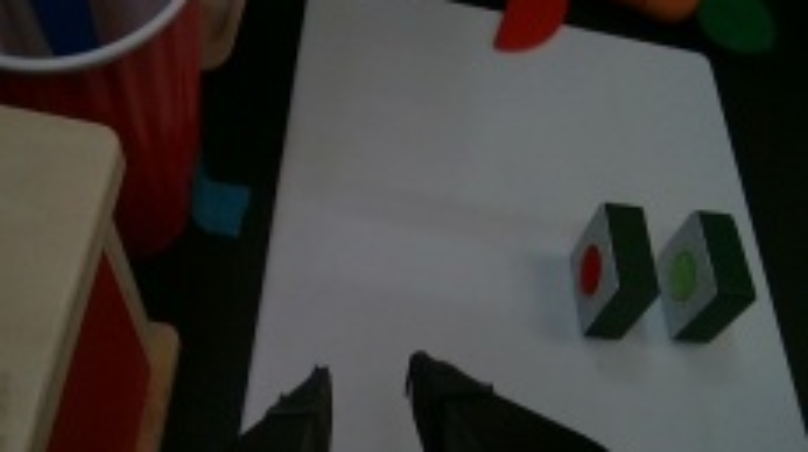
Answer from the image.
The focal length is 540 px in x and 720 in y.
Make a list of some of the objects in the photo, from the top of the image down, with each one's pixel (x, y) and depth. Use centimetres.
1. blue tape piece: [218, 208], 26.5 cm
2. green round object: [683, 271], 25.2 cm
3. green block: [704, 275], 23.7 cm

